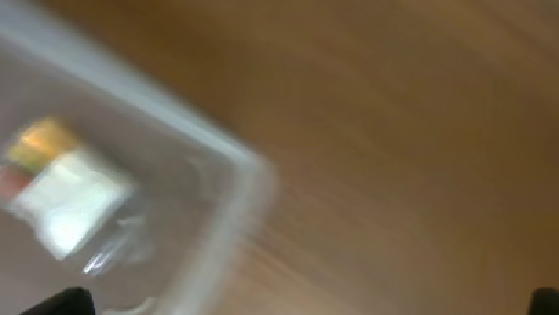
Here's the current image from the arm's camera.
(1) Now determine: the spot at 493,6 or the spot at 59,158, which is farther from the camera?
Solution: The spot at 493,6.
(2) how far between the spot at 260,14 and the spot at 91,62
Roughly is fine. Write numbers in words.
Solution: Fifteen centimetres.
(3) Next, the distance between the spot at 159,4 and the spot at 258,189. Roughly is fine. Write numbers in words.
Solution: Eighteen centimetres.
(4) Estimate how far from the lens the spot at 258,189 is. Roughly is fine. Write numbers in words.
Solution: Thirty-nine centimetres.
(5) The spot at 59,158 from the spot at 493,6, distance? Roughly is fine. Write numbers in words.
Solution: Forty-two centimetres.
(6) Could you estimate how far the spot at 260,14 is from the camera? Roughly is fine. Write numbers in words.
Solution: Thirty-nine centimetres.
